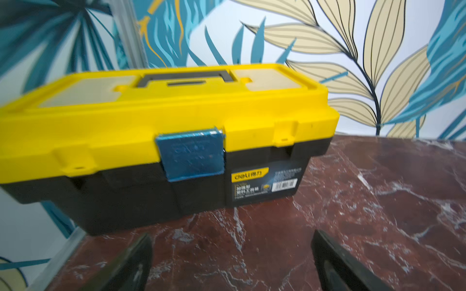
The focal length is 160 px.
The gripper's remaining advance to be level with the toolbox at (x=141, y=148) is 75 millimeters.
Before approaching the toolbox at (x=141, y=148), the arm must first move 87 millimeters left and 16 millimeters up.
